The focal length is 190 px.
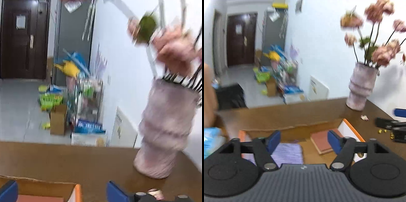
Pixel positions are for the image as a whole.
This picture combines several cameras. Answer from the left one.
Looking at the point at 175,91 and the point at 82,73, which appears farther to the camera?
the point at 82,73

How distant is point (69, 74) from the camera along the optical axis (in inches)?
99.65

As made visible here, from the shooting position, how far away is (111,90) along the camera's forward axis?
1.69 m

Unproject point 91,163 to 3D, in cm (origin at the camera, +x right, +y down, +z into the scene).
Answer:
(-2.2, 16.1, 47.2)

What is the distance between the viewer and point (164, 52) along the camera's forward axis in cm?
24.8

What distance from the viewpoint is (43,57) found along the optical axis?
437.0 cm

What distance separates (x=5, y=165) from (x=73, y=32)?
103.50 inches

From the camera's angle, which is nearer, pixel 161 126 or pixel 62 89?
pixel 161 126

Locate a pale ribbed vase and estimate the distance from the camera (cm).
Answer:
(165,138), 41.1 cm

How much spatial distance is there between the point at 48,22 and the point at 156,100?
438.4 cm

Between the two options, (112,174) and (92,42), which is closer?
(112,174)

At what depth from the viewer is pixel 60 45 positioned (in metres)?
2.75

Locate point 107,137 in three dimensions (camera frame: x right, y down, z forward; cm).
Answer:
(6.0, 30.8, 162.0)

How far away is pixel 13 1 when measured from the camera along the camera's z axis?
3.79 meters

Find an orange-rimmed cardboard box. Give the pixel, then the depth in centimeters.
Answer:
[78, 200], 26.0 centimeters

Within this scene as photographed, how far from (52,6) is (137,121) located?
3.99 m

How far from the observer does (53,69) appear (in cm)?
293.0

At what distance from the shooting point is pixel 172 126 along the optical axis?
39.9 cm

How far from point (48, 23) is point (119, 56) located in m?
3.29
